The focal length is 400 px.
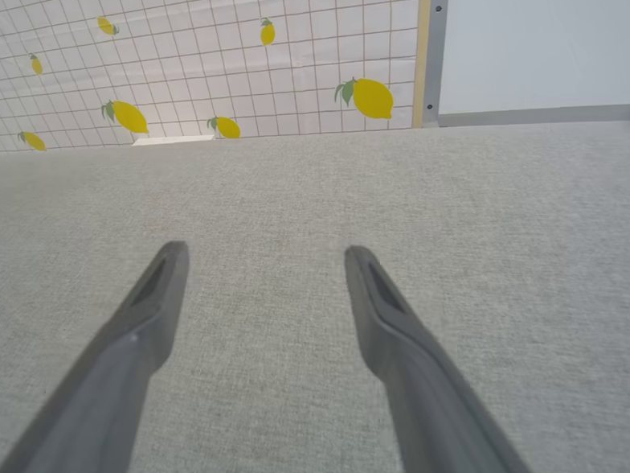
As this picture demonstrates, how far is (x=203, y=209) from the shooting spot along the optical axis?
0.947ft

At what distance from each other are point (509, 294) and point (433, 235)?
5.4cm

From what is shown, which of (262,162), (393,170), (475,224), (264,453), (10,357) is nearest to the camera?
(264,453)

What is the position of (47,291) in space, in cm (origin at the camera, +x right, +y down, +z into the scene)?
(-16.8, 3.6, 23.0)

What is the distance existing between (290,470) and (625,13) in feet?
3.609

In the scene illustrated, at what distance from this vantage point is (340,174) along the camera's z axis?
0.316 metres

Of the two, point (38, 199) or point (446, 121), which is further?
point (446, 121)

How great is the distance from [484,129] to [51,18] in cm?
92.7

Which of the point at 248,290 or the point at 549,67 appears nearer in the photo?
the point at 248,290

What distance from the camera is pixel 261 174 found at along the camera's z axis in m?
0.325

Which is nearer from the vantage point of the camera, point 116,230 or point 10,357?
point 10,357

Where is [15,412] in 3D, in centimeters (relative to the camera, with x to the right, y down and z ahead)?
(-14.2, 8.5, 17.3)

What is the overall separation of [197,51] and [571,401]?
0.862 m

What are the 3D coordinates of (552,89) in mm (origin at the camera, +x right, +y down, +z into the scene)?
(540, -337, 976)

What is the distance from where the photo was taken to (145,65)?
0.838m

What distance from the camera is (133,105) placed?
907 millimetres

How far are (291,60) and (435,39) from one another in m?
0.336

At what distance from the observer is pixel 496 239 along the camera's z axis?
24.1cm

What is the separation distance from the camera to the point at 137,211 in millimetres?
294

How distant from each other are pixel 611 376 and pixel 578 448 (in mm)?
36

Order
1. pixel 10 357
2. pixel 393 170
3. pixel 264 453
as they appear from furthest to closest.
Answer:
pixel 393 170, pixel 10 357, pixel 264 453

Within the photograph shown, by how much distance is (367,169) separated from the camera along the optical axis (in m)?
0.319

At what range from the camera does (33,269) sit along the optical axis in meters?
0.249
